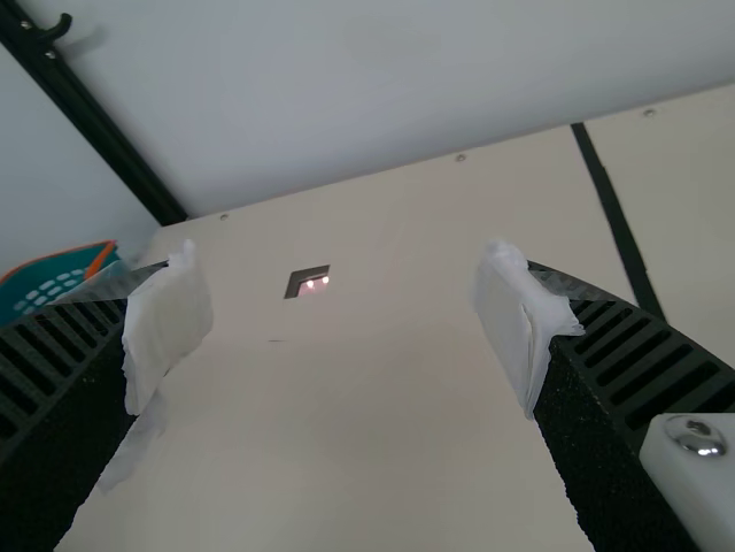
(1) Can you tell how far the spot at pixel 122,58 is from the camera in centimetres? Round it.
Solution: The depth is 70 cm.
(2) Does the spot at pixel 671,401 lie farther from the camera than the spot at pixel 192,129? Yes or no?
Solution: No.
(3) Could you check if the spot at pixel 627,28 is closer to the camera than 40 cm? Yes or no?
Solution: No.
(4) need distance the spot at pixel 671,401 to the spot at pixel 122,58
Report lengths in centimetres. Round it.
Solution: It's about 85 cm.
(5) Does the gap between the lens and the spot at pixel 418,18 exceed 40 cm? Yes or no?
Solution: Yes.
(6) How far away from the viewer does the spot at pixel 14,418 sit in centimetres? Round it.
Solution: Approximately 7 cm.
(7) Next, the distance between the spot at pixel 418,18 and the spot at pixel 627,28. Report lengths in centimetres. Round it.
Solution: 28 cm
